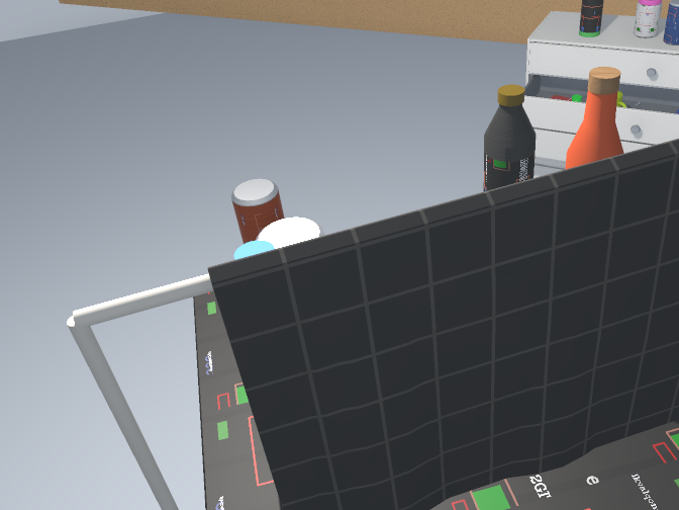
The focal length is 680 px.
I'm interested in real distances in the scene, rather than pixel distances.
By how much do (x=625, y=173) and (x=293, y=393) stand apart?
19.9 centimetres

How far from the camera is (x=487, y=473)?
0.435 m

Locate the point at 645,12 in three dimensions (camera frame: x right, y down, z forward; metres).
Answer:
(0.933, -0.739, 2.023)

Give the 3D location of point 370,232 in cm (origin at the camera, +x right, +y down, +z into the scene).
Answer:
(1.4, -1.0, 30.6)

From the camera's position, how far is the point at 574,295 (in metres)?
0.362

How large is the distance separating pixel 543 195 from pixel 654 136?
1891 millimetres

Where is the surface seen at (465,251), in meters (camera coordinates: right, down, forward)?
(0.061, -0.002, 0.324)

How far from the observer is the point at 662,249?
36.3 centimetres

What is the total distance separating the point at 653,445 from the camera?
1.927 feet

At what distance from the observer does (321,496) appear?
0.400m

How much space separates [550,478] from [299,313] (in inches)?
14.48

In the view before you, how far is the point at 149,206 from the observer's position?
2742 millimetres

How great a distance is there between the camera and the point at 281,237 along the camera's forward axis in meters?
0.721

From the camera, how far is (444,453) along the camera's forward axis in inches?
16.15

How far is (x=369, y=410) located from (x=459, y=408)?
0.194 feet

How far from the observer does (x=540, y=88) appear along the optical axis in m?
2.364

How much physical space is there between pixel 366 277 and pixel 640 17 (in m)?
2.090
